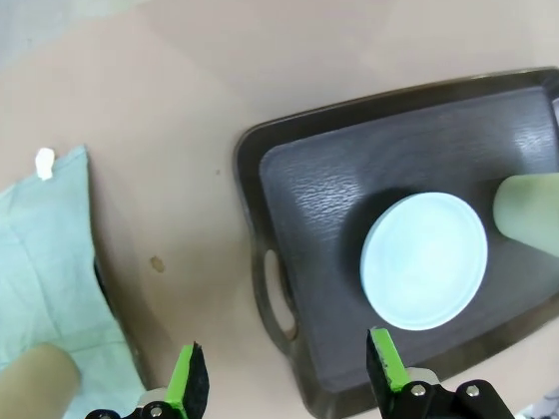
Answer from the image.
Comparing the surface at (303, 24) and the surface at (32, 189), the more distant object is the surface at (303, 24).
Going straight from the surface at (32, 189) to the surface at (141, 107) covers 4.7 inches.
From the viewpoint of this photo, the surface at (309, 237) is 12.7 inches away.
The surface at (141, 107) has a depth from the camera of 11.2 inches.
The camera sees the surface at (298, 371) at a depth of 13.0 inches.
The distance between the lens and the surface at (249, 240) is 12.3 inches.
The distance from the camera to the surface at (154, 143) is 11.4 inches.
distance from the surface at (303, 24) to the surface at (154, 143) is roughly 6.8 inches
